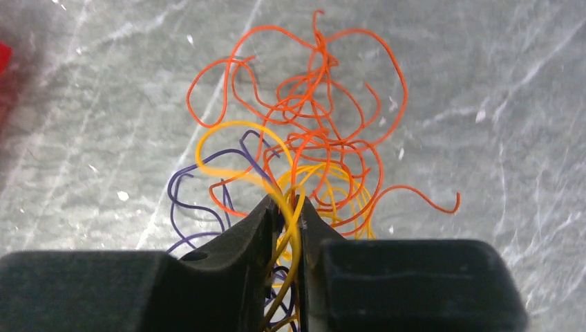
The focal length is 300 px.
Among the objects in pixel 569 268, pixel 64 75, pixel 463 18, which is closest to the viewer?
pixel 64 75

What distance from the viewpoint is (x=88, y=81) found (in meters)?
0.218

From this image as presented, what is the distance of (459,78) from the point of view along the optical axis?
246 millimetres

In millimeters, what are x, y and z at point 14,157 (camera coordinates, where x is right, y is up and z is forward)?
(-212, 5, 222)

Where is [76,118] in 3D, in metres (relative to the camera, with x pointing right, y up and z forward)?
(-0.166, 0.034, 0.222)

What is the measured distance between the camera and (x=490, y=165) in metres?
0.261

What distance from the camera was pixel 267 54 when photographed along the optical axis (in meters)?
0.228

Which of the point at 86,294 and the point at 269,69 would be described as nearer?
the point at 86,294

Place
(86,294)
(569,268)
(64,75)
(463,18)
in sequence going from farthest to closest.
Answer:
1. (569,268)
2. (463,18)
3. (64,75)
4. (86,294)

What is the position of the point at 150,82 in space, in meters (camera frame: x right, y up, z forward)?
(-0.111, 0.061, 0.223)

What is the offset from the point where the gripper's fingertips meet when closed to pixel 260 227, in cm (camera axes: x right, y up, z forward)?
(-0.7, -0.3, -4.8)

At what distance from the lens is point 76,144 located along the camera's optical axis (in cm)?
22.5

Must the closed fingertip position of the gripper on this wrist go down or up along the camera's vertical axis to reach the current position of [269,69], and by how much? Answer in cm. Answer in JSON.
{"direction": "up", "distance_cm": 9.1}

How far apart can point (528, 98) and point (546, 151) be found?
5.2 centimetres

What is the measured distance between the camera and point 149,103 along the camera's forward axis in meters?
0.225

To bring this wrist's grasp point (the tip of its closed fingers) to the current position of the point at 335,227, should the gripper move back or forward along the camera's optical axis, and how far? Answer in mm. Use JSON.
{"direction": "forward", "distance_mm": 105}

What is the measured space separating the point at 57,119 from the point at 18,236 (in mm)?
99

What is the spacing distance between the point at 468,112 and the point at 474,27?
0.068 m

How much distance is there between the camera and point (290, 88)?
0.233 metres

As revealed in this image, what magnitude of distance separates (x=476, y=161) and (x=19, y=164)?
0.367 meters

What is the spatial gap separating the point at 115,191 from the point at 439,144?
266mm

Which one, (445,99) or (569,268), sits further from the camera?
(569,268)

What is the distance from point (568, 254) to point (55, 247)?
456 millimetres

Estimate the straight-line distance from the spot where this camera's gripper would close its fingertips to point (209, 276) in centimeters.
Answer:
10.6

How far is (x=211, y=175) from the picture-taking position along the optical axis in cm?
23.8

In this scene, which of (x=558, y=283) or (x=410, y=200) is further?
(x=558, y=283)

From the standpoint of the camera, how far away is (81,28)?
212 mm
